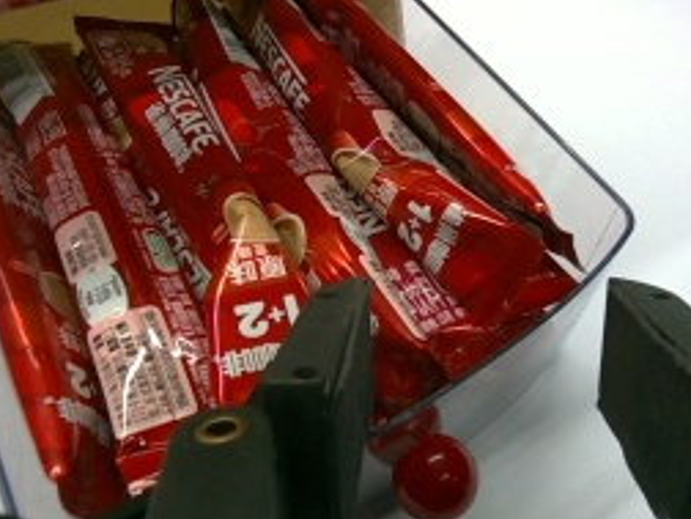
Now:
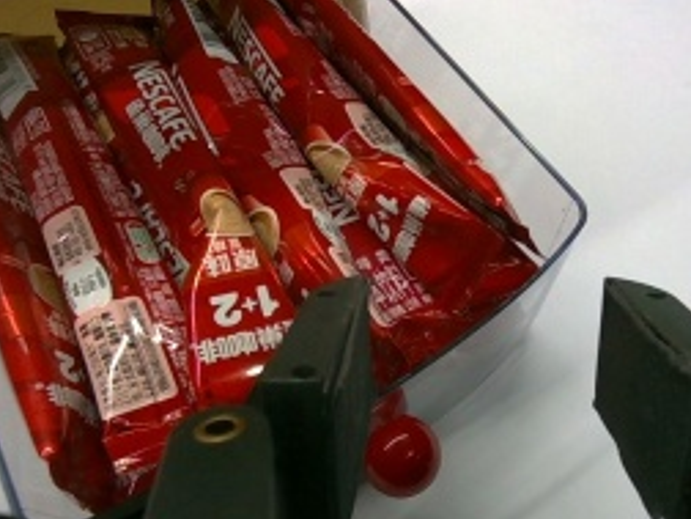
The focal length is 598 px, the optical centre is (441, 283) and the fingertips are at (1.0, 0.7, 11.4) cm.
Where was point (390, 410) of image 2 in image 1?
[424, 428]
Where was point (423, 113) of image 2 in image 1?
[456, 119]
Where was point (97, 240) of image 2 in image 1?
[113, 247]
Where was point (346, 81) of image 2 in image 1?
[373, 88]
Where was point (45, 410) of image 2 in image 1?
[54, 427]
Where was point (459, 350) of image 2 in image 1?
[493, 366]
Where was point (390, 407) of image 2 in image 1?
[424, 426]
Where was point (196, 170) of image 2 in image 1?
[219, 174]
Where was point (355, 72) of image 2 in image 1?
[382, 79]
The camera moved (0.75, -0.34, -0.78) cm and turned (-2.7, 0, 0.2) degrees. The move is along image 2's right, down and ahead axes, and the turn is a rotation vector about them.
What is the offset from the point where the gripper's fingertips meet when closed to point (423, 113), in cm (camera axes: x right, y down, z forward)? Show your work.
In image 1: (456, 119)
Lens distortion: small
Without the rotation = (456, 119) rotated by (2.7, 0, -0.2) degrees = (456, 88)
Shift in x = 456 - 423 = 33 px
Pixels from centre = 456 - 441 = 15 px
Depth = (focal length × move right - pixels from centre × move ahead) / shift = (598 × 0.75 - 15 × (-0.78)) / 33 = (448.5 - (-11.7)) / 33 = 460.2 / 33 = 13.9 cm
Right of the camera = (x - centre x) × depth / focal length = (423 - 441) × 13.9 / 598 = -0.4 cm
Down from the camera = (y - centre y) × depth / focal length = (113 - 283) × 13.9 / 598 = -4.0 cm
Offset = (right, down, depth) - fingertips = (-0.4, -4.0, 13.9) - (1.0, 0.7, 11.4) = (-1.4, -4.7, 2.5) cm
Between the fingers? no
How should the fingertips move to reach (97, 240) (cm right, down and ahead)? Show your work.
In image 1: (113, 247)
Lens distortion: small
Without the rotation = (113, 247) rotated by (2.7, 0, -0.2) degrees = (112, 220)
Shift in y = 220 - 240 = -20 px
Pixels from centre = 220 - 283 = -63 px
Depth = (focal length × move down - pixels from centre × move ahead) / shift = (598 × (-0.34) - (-63) × (-0.78)) / (-20) = (-203.32 - 49.14) / (-20) = -252.46 / (-20) = 12.6 cm
Right of the camera = (x - centre x) × depth / focal length = (97 - 441) × 12.6 / 598 = -7.2 cm
Down from the camera = (y - centre y) × depth / focal length = (240 - 283) × 12.6 / 598 = -0.9 cm
Offset = (right, down, depth) - fingertips = (-7.2, -0.9, 12.6) - (1.0, 0.7, 11.4) = (-8.2, -1.6, 1.2) cm
Between the fingers? no
